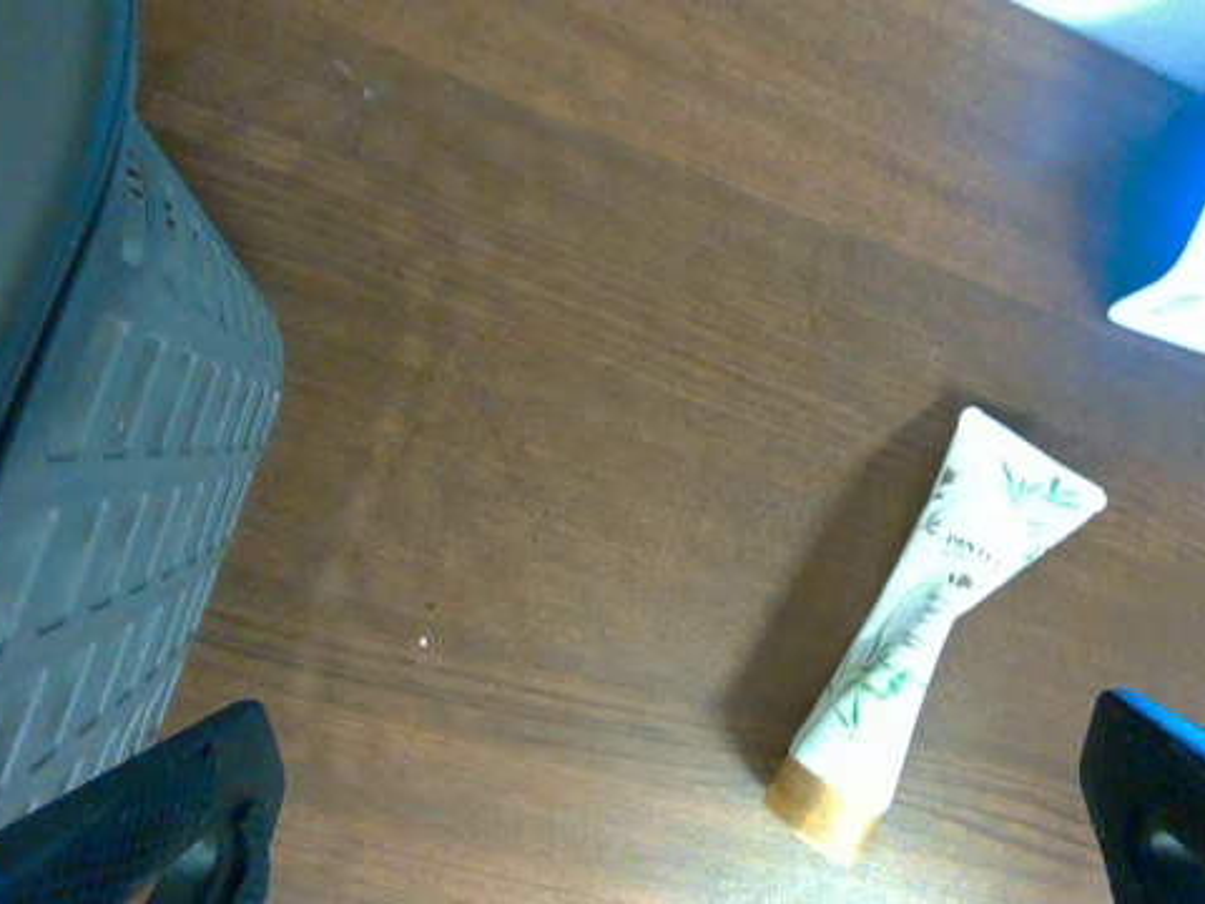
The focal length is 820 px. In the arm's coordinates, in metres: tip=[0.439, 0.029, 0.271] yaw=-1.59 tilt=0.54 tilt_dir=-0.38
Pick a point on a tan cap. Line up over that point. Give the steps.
Tan cap: at (832, 824)
Going straight down, the gripper lands at: (556, 555)
Error right in the image: about 0.118 m
Error up in the image: about -0.114 m
Image right, in the arm's axes = (cos(yaw), sin(yaw)) = (cos(-1.59), sin(-1.59)) = (-0.019, -1.000)
Image up, in the arm's axes = (-sin(yaw), cos(yaw)) = (1.000, -0.019)
Move = error right * image right + error up * image up = 0.118 * (-0.019, -1.000) + (-0.114) * (1.000, -0.019) = (-0.116, -0.116) m
Target = tip + move = (0.439, 0.029) + (-0.116, -0.116) = (0.323, -0.087) m
Length of the move = sqrt((-0.116)^2 + (-0.116)^2) = 0.164 m
Lined up before the move (within 0.02 m)? 0.164 >= 0.02, so no
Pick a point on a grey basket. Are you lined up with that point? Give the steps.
Grey basket: at (74, 568)
Going straight down, the gripper lands at: (556, 555)
Error right in the image: about -0.107 m
Error up in the image: about 0.013 m
Image right, in the arm's axes = (cos(yaw), sin(yaw)) = (cos(-1.59), sin(-1.59)) = (-0.019, -1.000)
Image up, in the arm's axes = (-sin(yaw), cos(yaw)) = (1.000, -0.019)
Move = error right * image right + error up * image up = -0.107 * (-0.019, -1.000) + 0.013 * (1.000, -0.019) = (0.015, 0.107) m
Target = tip + move = (0.439, 0.029) + (0.015, 0.107) = (0.454, 0.136) m
Length of the move = sqrt(0.015^2 + 0.107^2) = 0.108 m
Lined up (within 0.02 m)? 0.108 >= 0.02, so no
